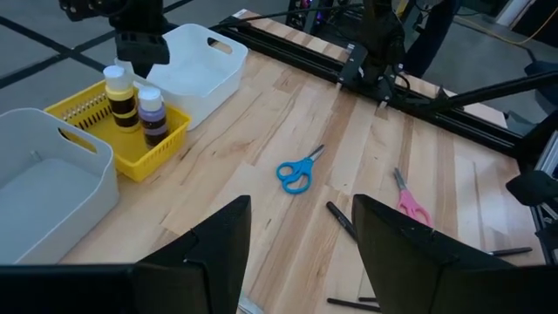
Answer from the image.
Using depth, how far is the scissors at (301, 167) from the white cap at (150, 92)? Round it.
24 cm
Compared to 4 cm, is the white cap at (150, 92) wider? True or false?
False
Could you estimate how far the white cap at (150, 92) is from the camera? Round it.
35 cm
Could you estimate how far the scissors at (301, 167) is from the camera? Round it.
45 cm
